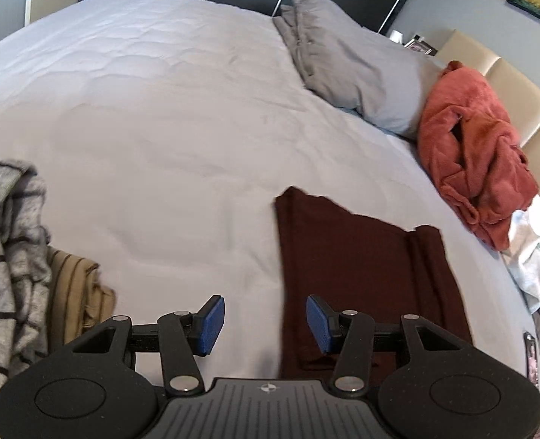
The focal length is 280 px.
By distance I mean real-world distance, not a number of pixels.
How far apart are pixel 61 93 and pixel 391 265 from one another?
1.787 feet

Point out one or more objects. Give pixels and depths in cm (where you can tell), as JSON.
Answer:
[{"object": "grey pillow", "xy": [357, 69], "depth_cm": 64.9}, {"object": "beige headboard", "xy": [522, 96]}, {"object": "crumpled salmon robe", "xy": [481, 152], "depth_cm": 48.7}]

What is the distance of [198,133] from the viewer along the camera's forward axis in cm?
36.1

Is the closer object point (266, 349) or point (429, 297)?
point (266, 349)

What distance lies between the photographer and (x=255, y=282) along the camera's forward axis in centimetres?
26.0

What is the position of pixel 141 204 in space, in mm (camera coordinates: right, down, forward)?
(-129, -16, 261)

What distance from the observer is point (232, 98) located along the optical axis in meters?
0.458

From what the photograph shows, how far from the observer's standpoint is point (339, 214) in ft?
1.047

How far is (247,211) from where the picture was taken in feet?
1.015

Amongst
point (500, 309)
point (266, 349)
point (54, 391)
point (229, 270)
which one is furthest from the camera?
point (500, 309)

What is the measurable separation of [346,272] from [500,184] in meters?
0.492

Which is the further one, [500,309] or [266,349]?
[500,309]

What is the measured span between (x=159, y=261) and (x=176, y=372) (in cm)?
18.7

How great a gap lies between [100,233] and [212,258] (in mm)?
110

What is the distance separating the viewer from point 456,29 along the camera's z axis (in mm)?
1211

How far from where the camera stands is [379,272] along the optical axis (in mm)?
309

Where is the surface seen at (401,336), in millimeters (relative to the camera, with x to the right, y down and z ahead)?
(47, 41, 86)

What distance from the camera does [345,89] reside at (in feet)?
1.955
